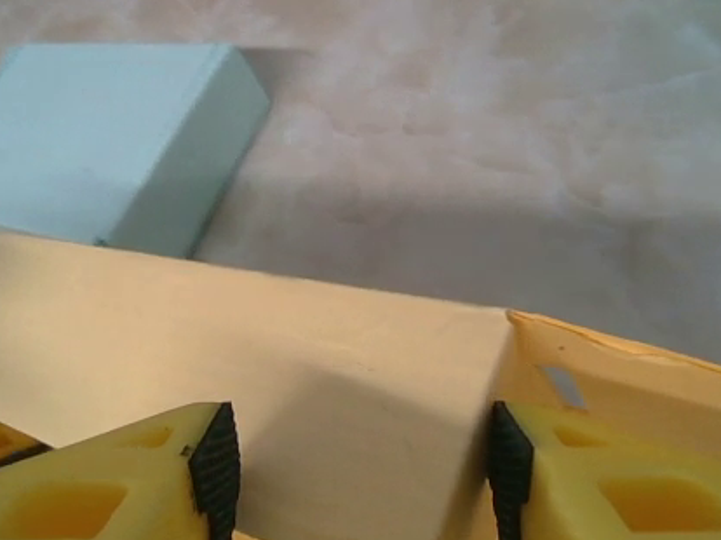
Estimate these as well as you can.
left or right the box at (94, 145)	Left.
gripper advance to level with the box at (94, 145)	194 millimeters.
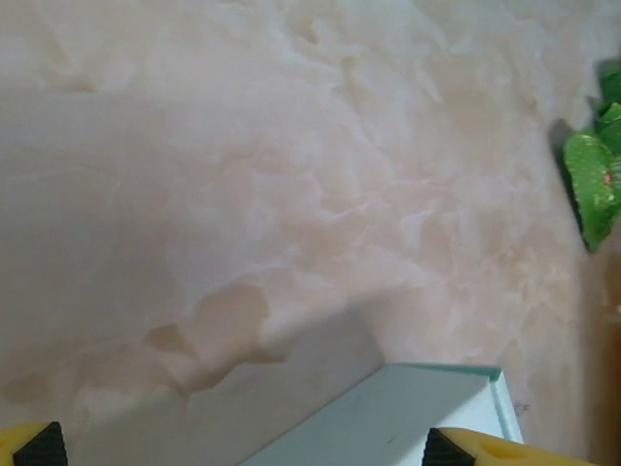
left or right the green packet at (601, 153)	Right.
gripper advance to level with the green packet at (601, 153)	193 millimeters.
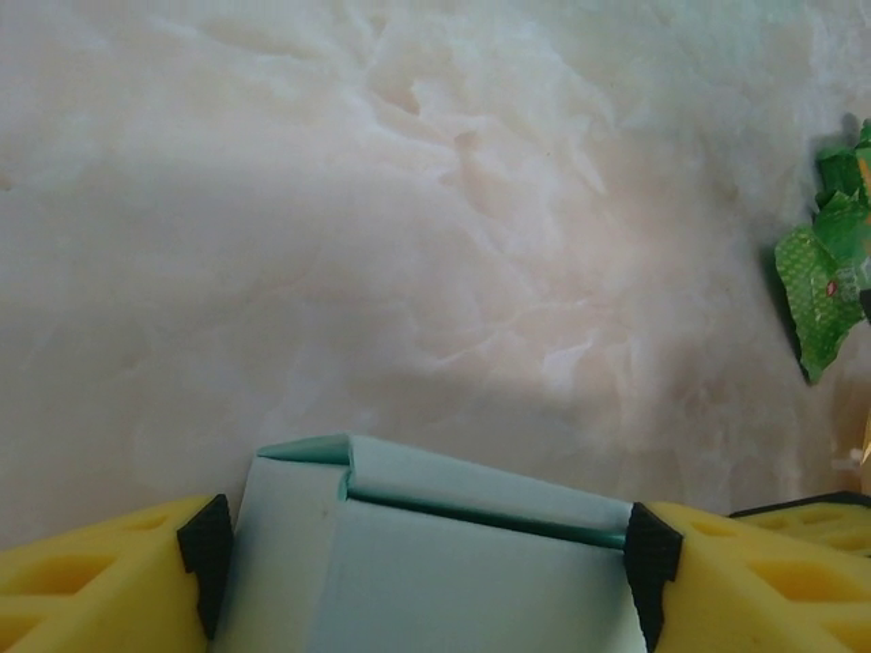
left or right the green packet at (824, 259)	Right.
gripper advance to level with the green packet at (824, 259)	143 millimeters.
